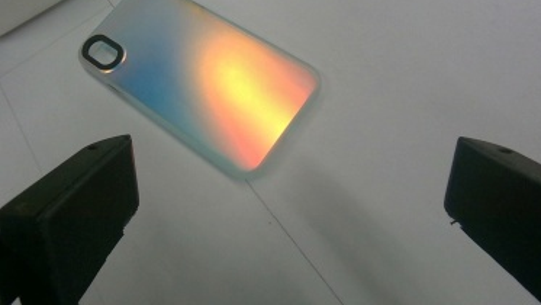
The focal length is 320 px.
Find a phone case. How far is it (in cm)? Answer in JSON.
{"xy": [196, 77], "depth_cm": 18.1}
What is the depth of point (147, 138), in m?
0.18
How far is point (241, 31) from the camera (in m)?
0.19
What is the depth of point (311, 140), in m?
0.17
